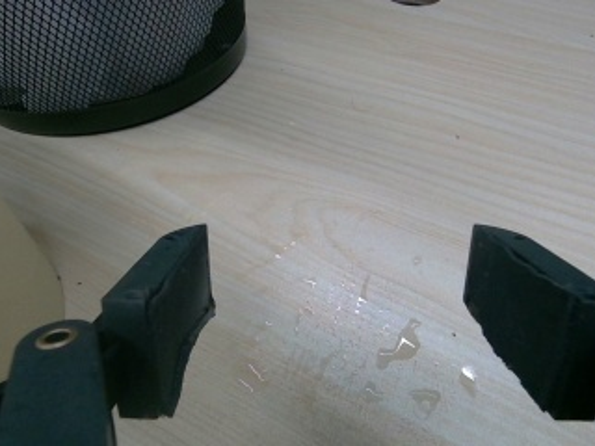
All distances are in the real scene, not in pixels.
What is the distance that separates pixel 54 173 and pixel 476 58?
27.3 cm

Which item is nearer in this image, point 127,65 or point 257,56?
point 127,65

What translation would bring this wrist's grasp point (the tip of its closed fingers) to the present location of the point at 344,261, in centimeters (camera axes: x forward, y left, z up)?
(6.2, -1.0, -1.0)

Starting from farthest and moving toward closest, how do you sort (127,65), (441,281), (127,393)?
(127,65)
(441,281)
(127,393)

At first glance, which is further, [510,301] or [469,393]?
[469,393]

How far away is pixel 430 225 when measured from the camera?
185mm

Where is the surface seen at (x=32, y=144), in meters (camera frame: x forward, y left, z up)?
(0.229, 0.150, 0.045)

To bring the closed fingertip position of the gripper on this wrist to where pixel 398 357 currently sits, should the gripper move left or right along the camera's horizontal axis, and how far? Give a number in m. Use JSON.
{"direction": "right", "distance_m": 0.027}

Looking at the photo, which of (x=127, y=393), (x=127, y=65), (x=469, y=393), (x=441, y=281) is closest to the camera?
(x=127, y=393)

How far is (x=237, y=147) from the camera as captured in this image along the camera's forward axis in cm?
22.2

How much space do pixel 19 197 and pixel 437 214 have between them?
8.12 inches

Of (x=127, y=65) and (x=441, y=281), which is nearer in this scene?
(x=441, y=281)

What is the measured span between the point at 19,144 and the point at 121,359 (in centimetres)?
21.8

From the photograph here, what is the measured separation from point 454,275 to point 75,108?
21.4 centimetres

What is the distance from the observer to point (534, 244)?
8.5 centimetres

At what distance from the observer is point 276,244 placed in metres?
0.181

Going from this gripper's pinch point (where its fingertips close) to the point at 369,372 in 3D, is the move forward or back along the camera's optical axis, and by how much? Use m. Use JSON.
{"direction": "forward", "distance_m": 0.032}

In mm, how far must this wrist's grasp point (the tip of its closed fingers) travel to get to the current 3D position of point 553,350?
57

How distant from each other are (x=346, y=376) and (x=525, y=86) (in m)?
0.221

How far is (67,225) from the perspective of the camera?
19.1cm

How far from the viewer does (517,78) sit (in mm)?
260

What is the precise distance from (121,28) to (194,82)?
0.154 feet

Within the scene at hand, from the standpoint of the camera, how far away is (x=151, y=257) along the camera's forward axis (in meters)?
0.082

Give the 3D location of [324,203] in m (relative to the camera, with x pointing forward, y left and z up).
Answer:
(0.195, -0.013, 0.009)

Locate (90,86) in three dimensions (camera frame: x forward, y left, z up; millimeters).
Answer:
(219, 112, 74)

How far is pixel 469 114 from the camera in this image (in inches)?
9.31

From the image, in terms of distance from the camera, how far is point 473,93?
9.83 inches
